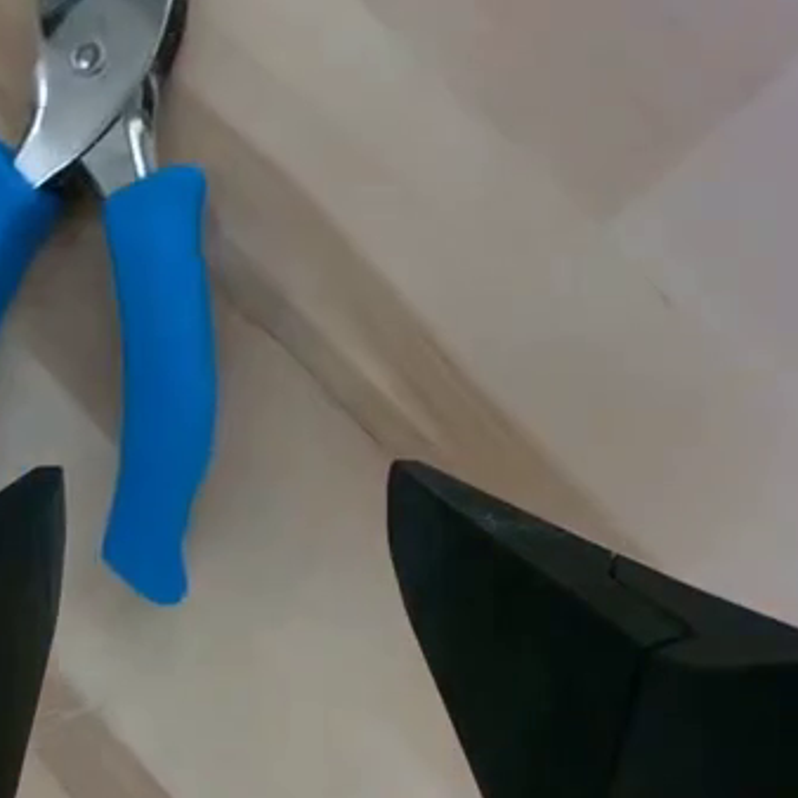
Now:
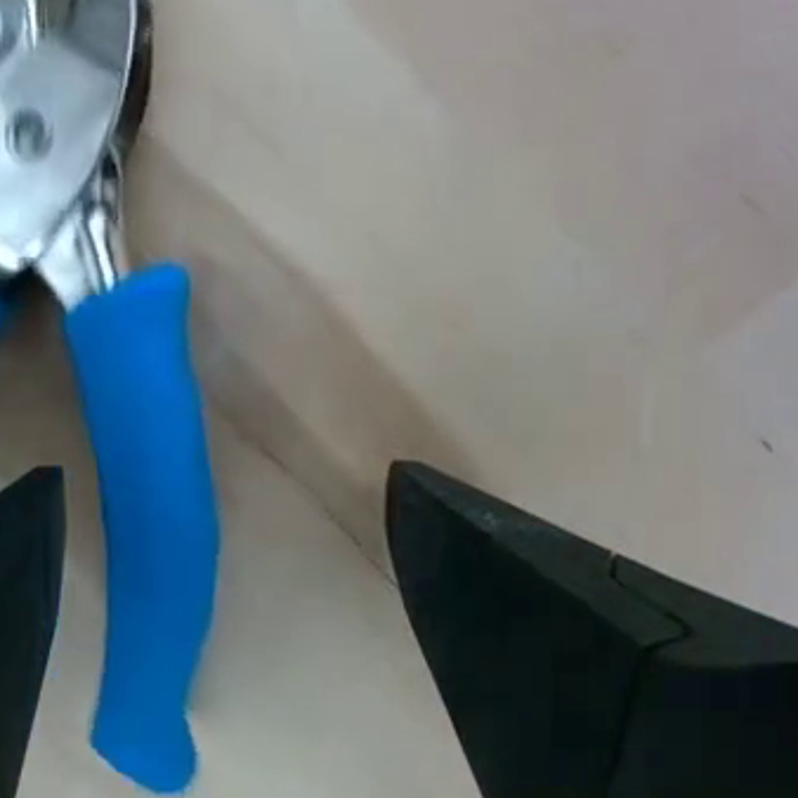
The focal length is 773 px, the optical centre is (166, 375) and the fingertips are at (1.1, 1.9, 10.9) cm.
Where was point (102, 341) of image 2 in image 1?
[132, 223]
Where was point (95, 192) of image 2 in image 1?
[137, 103]
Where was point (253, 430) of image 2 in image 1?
[254, 310]
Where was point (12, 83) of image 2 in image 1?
[75, 22]
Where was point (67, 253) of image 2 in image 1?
[109, 150]
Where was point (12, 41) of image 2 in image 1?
out of view
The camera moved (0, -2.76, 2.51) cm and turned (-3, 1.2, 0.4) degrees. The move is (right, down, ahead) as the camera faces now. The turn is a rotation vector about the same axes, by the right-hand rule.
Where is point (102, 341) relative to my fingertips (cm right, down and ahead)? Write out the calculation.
Match in image 1: (132, 223)
Lens distortion: small
Without the rotation = (132, 223) rotated by (3, -1.2, -0.4) degrees = (114, 181)
Disparity in y = 181 - 341 = -160 px
Pixels from centre = 181 - 375 = -194 px
Depth = (focal length * move down - pixels from centre * move ahead) / disparity = (773 * (-2.76) - (-194) * 2.51) / (-160) = (-2133.48 - (-486.94)) / (-160) = -1646.54 / (-160) = 10.3 cm
Right of the camera = (x - centre x) * depth / focal length = (102 - 166) * 10.3 / 773 = -0.9 cm
Down from the camera = (y - centre y) * depth / focal length = (341 - 375) * 10.3 / 773 = -0.5 cm
Offset = (right, down, depth) - fingertips = (-0.9, -0.5, 10.3) - (1.1, 1.9, 10.9) = (-2.0, -2.4, -0.6) cm
Is that point where the fingertips would close? no
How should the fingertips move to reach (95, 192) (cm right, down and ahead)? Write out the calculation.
Match in image 1: (137, 103)
Lens distortion: small
Without the rotation = (137, 103) rotated by (3, -1.2, -0.4) degrees = (118, 57)
Disparity in y = 57 - 192 = -135 px
Pixels from centre = 57 - 375 = -318 px
Depth = (focal length * move down - pixels from centre * move ahead) / disparity = (773 * (-2.76) - (-318) * 2.51) / (-135) = (-2133.48 - (-798.18)) / (-135) = -1335.3 / (-135) = 9.9 cm
Right of the camera = (x - centre x) * depth / focal length = (95 - 166) * 9.9 / 773 = -0.9 cm
Down from the camera = (y - centre y) * depth / focal length = (192 - 375) * 9.9 / 773 = -2.3 cm
Offset = (right, down, depth) - fingertips = (-0.9, -2.3, 9.9) - (1.1, 1.9, 10.9) = (-2.0, -4.2, -1.0) cm
Is that point where the fingertips would close? no
